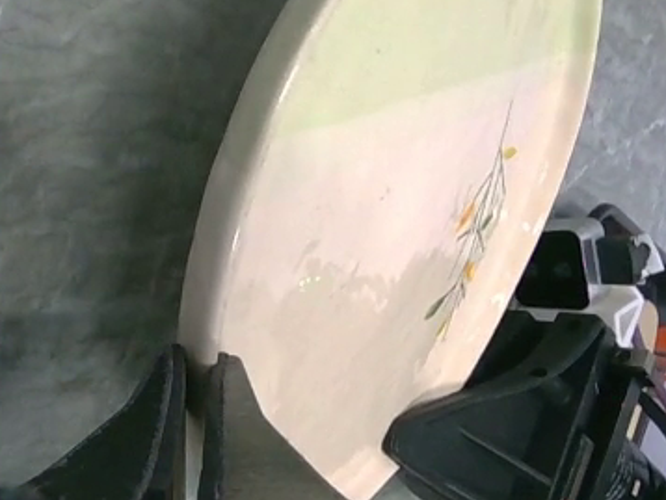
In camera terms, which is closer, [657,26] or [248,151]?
[248,151]

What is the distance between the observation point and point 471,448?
0.289 meters

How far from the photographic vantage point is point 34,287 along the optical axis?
0.562ft

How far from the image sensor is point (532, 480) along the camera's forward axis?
0.975ft

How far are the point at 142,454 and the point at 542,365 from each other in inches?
10.10

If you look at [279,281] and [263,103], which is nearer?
[263,103]

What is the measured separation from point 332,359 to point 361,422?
0.151ft

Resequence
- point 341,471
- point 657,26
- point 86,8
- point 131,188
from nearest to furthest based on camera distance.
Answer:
point 86,8 < point 131,188 < point 341,471 < point 657,26

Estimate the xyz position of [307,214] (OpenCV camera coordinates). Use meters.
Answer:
(-0.006, -0.008, 0.174)

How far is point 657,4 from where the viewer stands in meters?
0.492

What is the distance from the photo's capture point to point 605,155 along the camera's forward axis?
0.485m

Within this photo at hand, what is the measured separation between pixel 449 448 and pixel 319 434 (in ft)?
0.267

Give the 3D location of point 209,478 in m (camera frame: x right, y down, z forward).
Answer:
(-0.014, 0.026, 0.080)

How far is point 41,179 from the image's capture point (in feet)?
0.545

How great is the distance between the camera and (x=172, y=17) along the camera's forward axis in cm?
18.7

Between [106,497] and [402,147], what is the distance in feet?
0.476

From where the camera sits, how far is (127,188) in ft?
0.615

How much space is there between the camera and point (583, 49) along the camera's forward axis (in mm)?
254

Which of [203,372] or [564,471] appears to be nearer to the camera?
[203,372]

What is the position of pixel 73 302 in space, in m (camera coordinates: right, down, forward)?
(-0.067, 0.013, 0.182)

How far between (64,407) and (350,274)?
0.281ft

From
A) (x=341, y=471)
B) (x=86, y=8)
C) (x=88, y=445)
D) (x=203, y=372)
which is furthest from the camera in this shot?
(x=341, y=471)

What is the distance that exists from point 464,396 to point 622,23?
0.274m
